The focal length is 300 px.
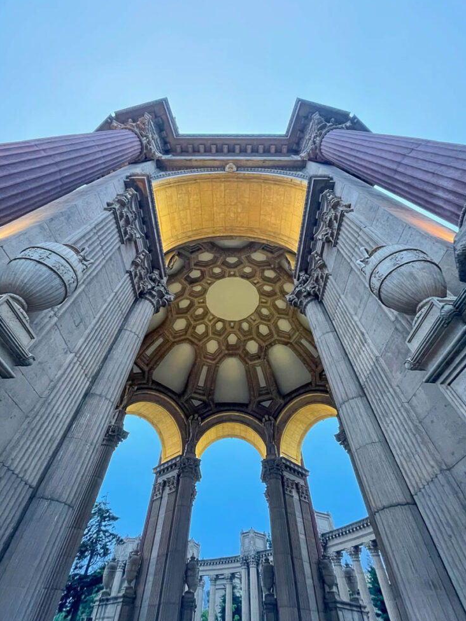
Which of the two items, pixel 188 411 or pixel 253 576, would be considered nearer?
pixel 188 411

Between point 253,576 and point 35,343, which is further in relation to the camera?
point 253,576

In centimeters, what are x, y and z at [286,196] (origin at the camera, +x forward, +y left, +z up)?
(1220, -216, 455)

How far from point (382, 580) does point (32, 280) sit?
24815mm

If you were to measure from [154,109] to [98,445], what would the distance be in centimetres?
1485

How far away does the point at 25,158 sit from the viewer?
6.24 m

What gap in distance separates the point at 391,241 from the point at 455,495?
4202 millimetres

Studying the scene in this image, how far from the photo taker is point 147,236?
29.6ft

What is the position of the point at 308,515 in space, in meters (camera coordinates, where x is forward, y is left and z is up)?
(15.76, -3.93, -10.69)

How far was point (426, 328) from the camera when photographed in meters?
3.62

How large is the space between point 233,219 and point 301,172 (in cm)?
339

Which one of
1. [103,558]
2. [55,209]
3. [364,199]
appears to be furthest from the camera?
[103,558]

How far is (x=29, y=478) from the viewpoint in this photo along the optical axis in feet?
13.5

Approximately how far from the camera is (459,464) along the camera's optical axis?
3.79 metres

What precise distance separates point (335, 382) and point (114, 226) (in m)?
6.29

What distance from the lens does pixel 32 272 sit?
3965 mm

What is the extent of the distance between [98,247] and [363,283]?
18.6ft

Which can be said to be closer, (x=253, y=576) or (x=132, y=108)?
(x=132, y=108)

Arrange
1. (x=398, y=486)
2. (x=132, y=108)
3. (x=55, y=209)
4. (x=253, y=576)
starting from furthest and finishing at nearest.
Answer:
(x=253, y=576)
(x=132, y=108)
(x=55, y=209)
(x=398, y=486)

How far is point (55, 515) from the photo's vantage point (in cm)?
417

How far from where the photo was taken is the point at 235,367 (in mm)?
22379

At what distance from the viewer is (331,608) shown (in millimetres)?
12869

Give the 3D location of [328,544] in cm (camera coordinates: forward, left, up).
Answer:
(2501, -793, -1941)
